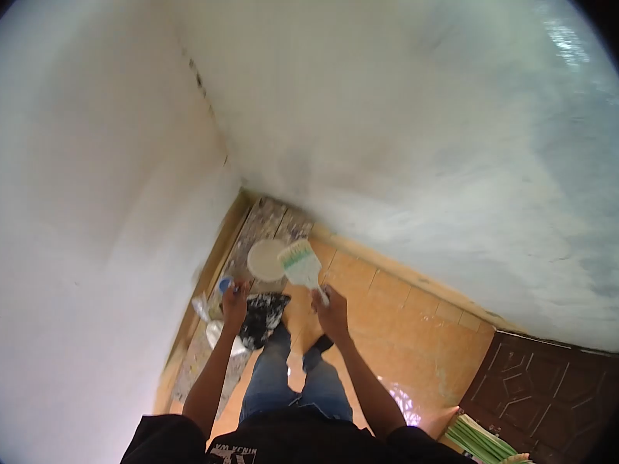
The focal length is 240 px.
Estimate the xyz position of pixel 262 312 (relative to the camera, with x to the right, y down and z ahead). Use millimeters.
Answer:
(-177, 304, 855)

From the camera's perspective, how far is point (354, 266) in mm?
1467

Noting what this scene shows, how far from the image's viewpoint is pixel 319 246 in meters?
1.468

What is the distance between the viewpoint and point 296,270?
0.479 m

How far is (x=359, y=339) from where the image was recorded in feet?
4.628

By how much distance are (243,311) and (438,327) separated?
151.7 cm

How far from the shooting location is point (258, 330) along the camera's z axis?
0.858 m

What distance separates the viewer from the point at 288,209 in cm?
96.3

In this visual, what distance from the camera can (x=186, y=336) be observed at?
1.037 meters

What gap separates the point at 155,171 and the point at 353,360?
0.559 meters

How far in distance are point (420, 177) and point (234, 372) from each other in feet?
3.251

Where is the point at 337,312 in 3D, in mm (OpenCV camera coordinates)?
(61, 170, 485)

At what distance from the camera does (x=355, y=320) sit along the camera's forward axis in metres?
1.434

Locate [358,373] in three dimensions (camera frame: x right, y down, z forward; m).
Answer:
(0.108, 0.297, 0.433)

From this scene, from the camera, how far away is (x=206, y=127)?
46.1 centimetres
